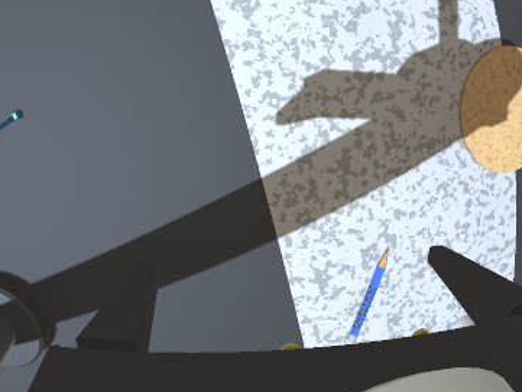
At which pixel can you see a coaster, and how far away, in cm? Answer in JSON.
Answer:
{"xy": [505, 108], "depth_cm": 29.1}

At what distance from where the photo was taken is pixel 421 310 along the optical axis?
347 mm

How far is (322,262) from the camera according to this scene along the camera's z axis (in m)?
0.318

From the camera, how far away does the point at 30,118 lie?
25.7 centimetres

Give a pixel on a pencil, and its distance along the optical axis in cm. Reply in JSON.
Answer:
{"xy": [367, 298], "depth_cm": 32.6}

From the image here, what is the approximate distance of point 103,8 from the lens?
24.0 cm

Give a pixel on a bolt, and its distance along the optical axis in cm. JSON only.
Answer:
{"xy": [6, 122], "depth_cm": 25.2}

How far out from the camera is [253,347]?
1.114ft

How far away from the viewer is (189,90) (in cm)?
26.6

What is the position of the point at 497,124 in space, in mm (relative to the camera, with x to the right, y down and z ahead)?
(193, -55, 294)

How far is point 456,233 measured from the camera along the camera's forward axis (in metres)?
0.325

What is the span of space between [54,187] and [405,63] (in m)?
0.271

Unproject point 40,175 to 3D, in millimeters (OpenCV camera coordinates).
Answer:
(-161, -14, 272)

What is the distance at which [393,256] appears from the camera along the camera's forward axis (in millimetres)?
324
